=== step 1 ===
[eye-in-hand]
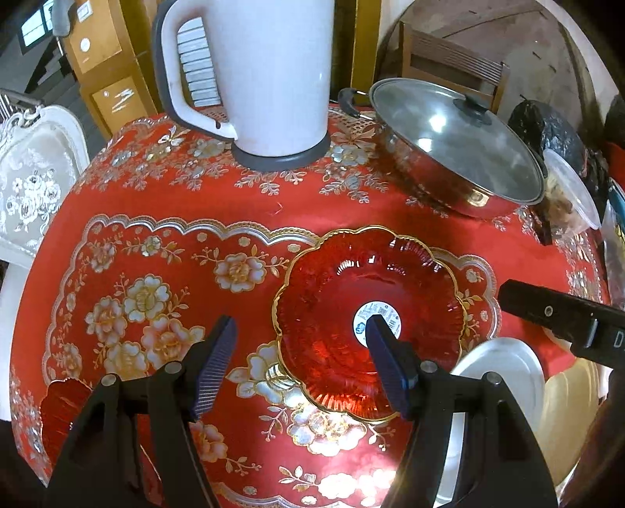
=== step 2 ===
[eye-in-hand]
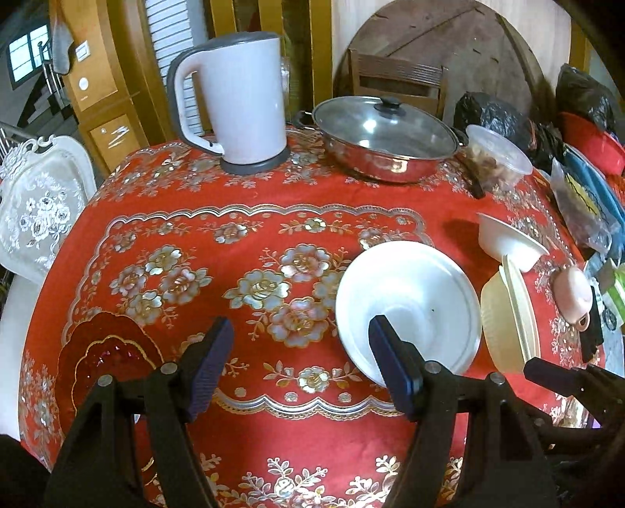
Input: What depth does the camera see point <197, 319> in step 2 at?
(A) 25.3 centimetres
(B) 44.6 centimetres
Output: A
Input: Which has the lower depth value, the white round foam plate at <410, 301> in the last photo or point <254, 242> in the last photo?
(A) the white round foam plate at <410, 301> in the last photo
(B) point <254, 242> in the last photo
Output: A
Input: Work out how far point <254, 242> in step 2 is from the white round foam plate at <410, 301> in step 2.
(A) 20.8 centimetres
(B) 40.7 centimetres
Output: A
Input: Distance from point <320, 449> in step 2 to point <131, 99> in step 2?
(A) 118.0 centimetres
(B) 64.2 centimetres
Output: A
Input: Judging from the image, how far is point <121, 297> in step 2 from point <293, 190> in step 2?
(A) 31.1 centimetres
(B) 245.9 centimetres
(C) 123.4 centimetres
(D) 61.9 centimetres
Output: A
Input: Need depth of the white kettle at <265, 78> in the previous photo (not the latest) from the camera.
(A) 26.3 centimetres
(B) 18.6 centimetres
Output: B
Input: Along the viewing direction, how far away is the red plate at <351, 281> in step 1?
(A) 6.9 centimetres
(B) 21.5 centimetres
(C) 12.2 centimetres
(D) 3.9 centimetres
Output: B
